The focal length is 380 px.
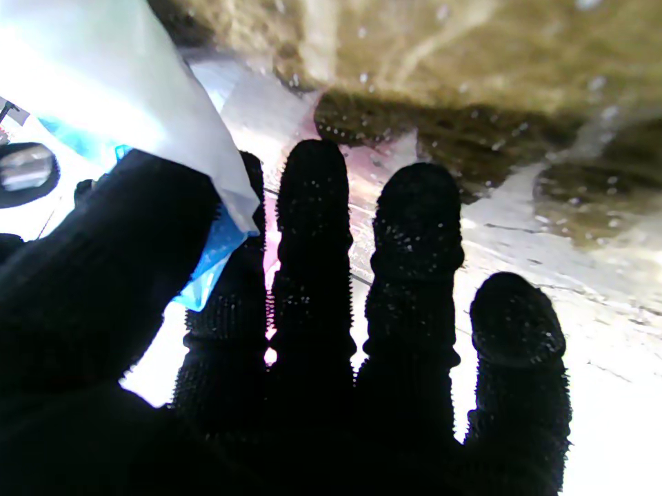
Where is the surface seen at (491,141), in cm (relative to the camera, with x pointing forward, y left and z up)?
(6.3, -2.5, 1.7)

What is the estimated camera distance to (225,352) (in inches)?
3.97

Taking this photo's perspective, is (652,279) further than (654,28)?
Yes

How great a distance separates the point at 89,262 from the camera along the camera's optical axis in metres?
0.057

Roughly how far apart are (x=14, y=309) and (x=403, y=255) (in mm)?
72

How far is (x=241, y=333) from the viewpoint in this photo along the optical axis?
10.3 cm

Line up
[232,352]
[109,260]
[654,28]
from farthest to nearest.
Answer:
[232,352] → [109,260] → [654,28]

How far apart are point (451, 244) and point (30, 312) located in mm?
78

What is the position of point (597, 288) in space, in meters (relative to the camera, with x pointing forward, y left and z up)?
(0.101, -0.066, -0.010)

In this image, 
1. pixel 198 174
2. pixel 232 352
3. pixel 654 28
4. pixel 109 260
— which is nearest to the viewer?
pixel 654 28

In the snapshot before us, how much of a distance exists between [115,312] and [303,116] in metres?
0.059

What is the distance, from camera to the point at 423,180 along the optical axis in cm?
8.1

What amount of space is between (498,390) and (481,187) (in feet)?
0.189

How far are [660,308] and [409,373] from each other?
58 millimetres

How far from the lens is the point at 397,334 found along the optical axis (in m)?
0.095

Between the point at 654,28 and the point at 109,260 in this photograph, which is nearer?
the point at 654,28

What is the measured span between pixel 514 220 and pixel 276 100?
0.060m

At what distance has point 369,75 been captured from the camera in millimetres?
61

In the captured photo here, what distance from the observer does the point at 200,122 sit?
0.079m

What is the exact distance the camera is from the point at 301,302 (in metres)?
0.095

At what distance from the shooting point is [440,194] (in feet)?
0.266

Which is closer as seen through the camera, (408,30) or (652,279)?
(408,30)

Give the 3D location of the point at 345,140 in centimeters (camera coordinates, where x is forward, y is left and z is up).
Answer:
(9.2, -0.3, 2.6)
